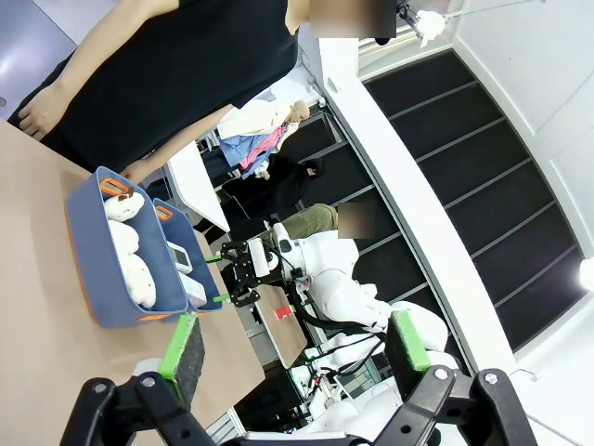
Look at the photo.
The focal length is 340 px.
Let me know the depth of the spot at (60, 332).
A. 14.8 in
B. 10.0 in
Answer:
A.
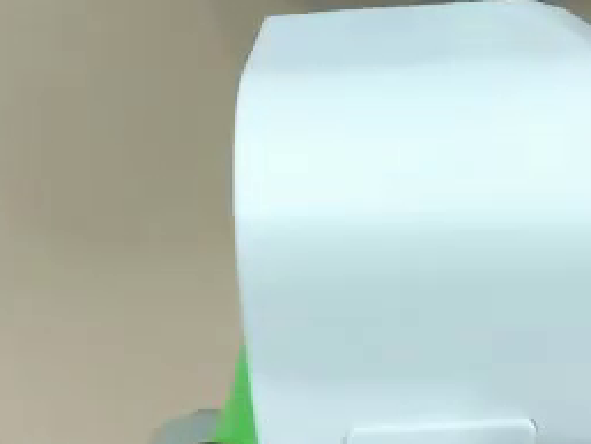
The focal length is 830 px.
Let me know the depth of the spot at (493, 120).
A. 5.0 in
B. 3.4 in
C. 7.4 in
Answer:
B.
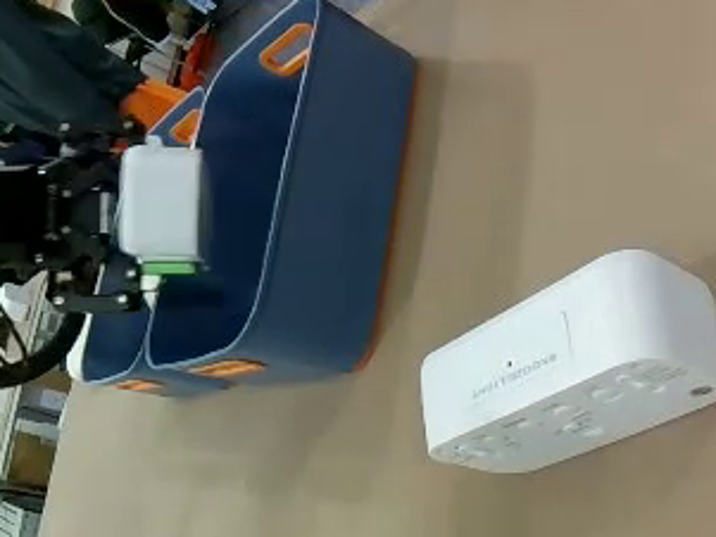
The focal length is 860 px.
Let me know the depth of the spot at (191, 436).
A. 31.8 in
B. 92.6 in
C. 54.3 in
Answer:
A.
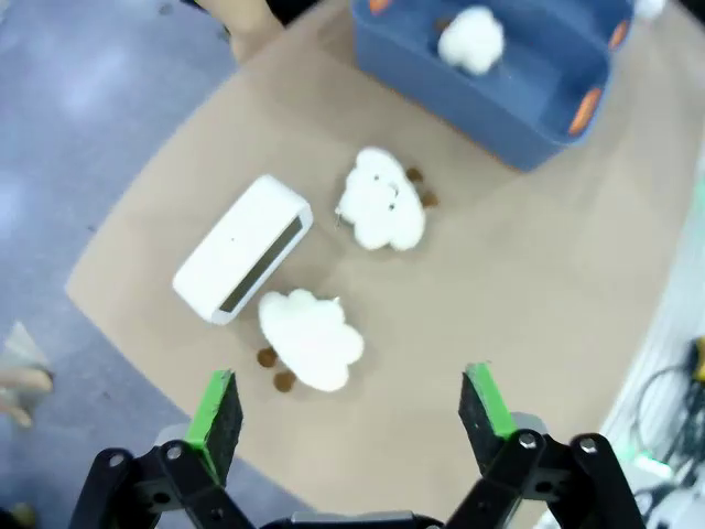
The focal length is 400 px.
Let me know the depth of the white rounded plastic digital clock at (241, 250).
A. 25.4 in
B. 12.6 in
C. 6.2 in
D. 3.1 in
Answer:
B.
